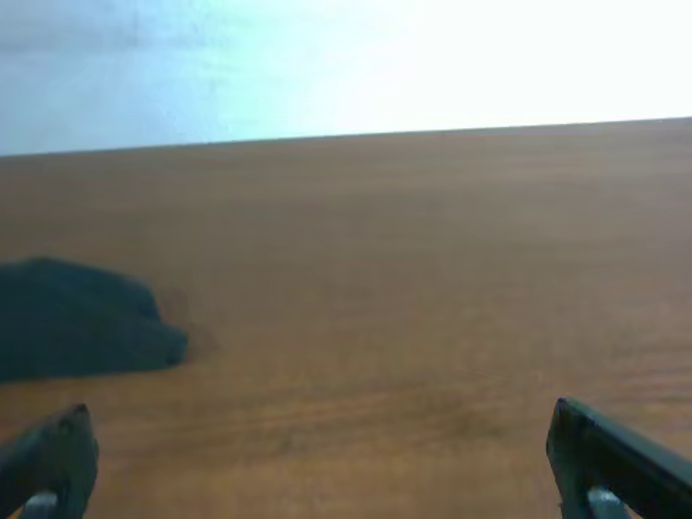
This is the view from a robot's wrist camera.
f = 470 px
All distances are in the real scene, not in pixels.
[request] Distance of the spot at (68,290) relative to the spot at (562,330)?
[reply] Looks like 12.9 inches.
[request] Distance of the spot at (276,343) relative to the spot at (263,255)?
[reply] Looks like 3.9 inches.
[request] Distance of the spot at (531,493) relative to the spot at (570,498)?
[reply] Looks like 6.5 inches.
